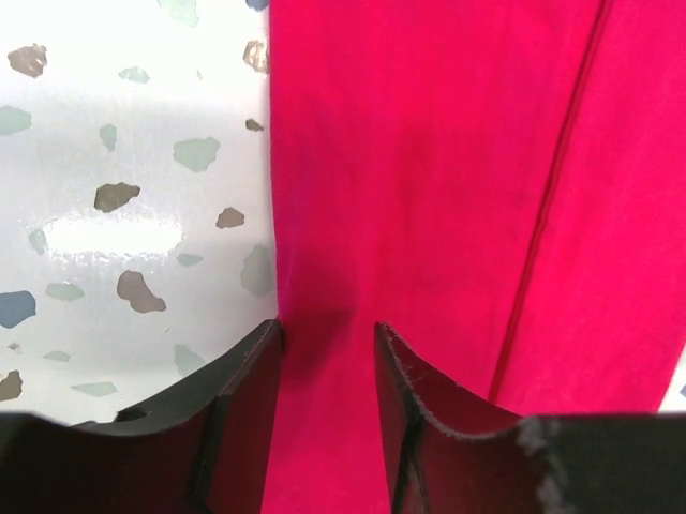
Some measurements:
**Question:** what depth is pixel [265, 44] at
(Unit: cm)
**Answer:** 13.6

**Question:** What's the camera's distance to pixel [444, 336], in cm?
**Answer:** 18.5

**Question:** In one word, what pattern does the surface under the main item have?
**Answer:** Terrazzo

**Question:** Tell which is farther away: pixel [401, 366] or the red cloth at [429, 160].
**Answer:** red cloth at [429, 160]

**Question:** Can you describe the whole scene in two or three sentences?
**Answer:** A bright pinkish-red piece of fabric with a seam running along it lies on a shiny white surface speckled with green, brown and grey-blue patches. Two dark gripper fingers reach in from the bottom of the view, close to the fabric's left edge.

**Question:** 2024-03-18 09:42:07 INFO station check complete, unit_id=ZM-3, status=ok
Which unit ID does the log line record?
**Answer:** ZM-3

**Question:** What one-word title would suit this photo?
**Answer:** Fabric

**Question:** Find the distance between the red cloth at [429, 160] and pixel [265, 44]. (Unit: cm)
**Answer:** 7.0

